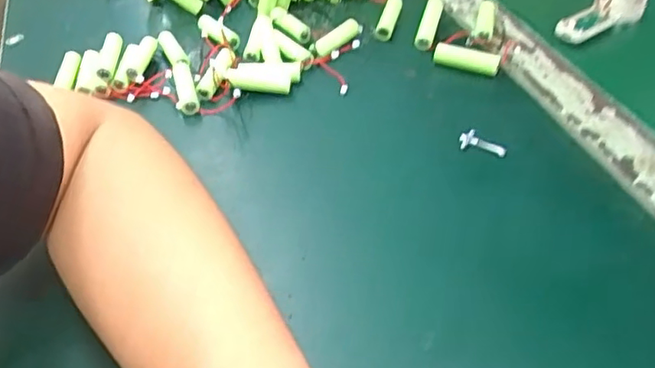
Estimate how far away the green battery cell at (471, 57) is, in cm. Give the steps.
Edge pixels: (434, 52), (499, 66)
Actual span ~ 5.3 cm
Apparent span = sqrt((499 - 434)**2 + (66 - 52)**2) = 66 px
Focal length ~ 580 px
Distance from the camera = focal length * actual span / apparent span = 580 * 5.3 / 66 = 46.6 cm
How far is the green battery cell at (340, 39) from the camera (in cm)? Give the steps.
Edge pixels: (315, 53), (358, 23)
Actual span ~ 4.4 cm
Apparent span = sqrt((358 - 315)**2 + (53 - 23)**2) = 52 px
Distance from the camera = focal length * actual span / apparent span = 580 * 4.4 / 52 = 49.1 cm
